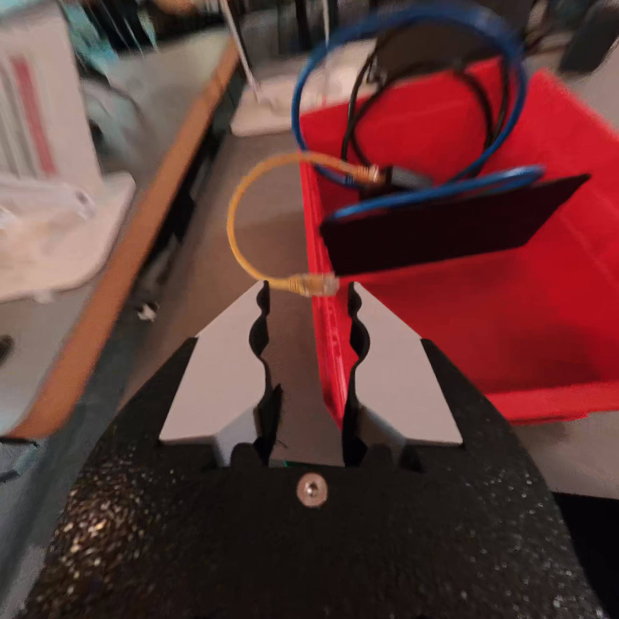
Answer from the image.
From pixel column 337, row 585, how far is the red bin at column 469, row 335? Answer: Looks like 23.5 centimeters.
Compared to pixel column 398, row 178, how much farther from the lens is the wood-edged ledge at column 134, row 268? Answer: That's about 4.8 centimeters.
Would you say pixel column 337, row 585 or the red bin at column 469, row 335 is farther from the camera? Answer: The more distant is the red bin at column 469, row 335.
Who is nearer to the camera, the black divider at column 445, row 224 or pixel column 248, row 42? Answer: That's the black divider at column 445, row 224.
Find the distance between pixel column 379, row 371 and the camera. Answer: Roughly 7.9 centimeters.
closer one? pixel column 4, row 43 / pixel column 513, row 287 Answer: Going with pixel column 513, row 287.
What's the distance to pixel column 131, row 139 from the camera position? Answer: Somewhere near 38.7 centimeters.
